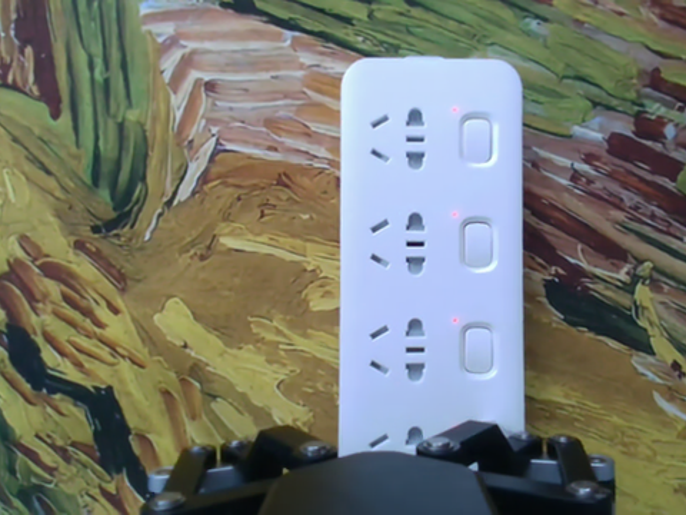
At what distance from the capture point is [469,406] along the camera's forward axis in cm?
25.2

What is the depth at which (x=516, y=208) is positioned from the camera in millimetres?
254

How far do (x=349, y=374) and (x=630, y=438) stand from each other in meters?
0.13

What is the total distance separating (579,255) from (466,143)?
0.247 ft

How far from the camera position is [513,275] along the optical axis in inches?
9.97

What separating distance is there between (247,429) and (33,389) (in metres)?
0.09

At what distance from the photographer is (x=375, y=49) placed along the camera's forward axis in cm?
28.6

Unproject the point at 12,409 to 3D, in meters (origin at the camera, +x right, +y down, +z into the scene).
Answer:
(-0.140, 0.065, 0.286)

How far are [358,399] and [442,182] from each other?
9.2 centimetres

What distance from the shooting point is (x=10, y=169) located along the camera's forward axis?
0.29m

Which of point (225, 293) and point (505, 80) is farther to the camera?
point (225, 293)

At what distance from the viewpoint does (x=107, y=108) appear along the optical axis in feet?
0.95

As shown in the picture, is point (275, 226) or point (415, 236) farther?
point (275, 226)

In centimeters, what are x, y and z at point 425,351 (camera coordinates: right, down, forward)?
(3.2, 3.7, 25.4)

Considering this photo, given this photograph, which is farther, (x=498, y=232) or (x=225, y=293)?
(x=225, y=293)

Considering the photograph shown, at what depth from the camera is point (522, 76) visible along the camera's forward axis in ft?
0.93

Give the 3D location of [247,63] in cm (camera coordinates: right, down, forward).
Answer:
(-4.2, -8.5, 28.7)

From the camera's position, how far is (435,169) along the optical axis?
0.836ft

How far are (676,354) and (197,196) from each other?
0.726 feet

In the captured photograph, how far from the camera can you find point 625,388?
0.911ft

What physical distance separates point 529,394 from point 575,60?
149mm
